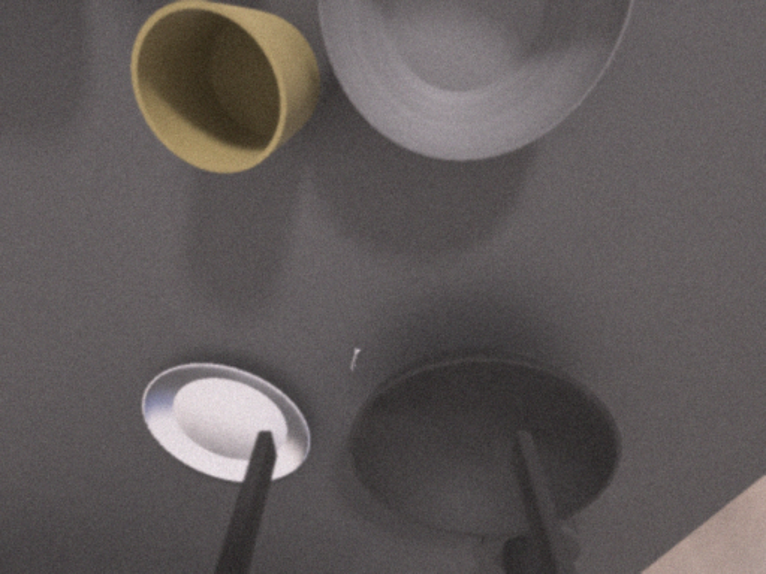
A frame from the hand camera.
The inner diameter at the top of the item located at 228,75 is 6 cm.
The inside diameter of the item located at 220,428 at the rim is 14 cm.
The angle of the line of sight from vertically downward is 31°.
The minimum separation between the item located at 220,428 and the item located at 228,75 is 18 cm.
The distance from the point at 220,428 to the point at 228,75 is 29 cm.
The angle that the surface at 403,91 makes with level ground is 49°.
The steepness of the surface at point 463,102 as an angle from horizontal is 47°.
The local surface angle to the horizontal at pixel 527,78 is 48°.
